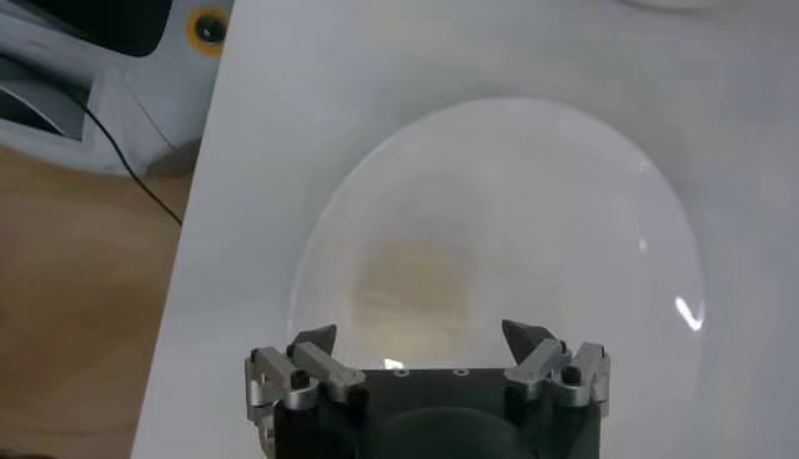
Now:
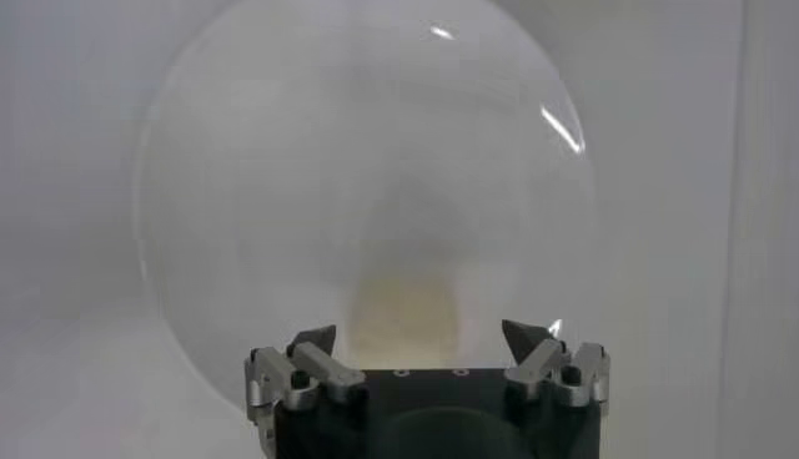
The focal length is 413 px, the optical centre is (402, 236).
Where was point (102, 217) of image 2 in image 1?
[265, 281]
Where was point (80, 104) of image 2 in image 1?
[271, 183]
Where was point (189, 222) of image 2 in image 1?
[335, 300]
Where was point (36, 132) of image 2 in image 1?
[234, 202]
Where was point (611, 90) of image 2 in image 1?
[737, 236]
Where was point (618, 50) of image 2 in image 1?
[752, 198]
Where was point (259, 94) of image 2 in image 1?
[418, 197]
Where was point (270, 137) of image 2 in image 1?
[418, 236]
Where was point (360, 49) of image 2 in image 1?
[512, 170]
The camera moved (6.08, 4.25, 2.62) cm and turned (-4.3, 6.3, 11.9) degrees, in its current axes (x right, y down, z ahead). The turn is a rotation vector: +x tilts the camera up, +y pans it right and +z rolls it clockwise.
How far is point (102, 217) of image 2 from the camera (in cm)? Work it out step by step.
Same point in image 1: (265, 281)
Lens distortion: small
Corrected for the turn = (265, 281) rotated by (4.3, -6.3, -11.9) degrees = (224, 284)
Disparity in x = 224 − 102 = 122 px
Pixels from centre = 224 − 402 = -178 px
Depth = (focal length × move right − pixels from centre × move ahead) ÷ disparity = (413 × 6.08 − (-178) × 2.62) ÷ 122 = (2511.04 − (-466.36)) ÷ 122 = 2977.4 ÷ 122 = 24.4 cm
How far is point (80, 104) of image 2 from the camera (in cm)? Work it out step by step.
Same point in image 1: (271, 183)
Lens distortion: small
Corrected for the turn = (271, 183) rotated by (4.3, -6.3, -11.9) degrees = (206, 183)
Disparity in x = 206 − 80 = 126 px
Pixels from centre = 206 − 402 = -196 px
Depth = (focal length × move right − pixels from centre × move ahead) ÷ disparity = (413 × 6.08 − (-196) × 2.62) ÷ 126 = (2511.04 − (-513.52)) ÷ 126 = 3024.56 ÷ 126 = 24.0 cm
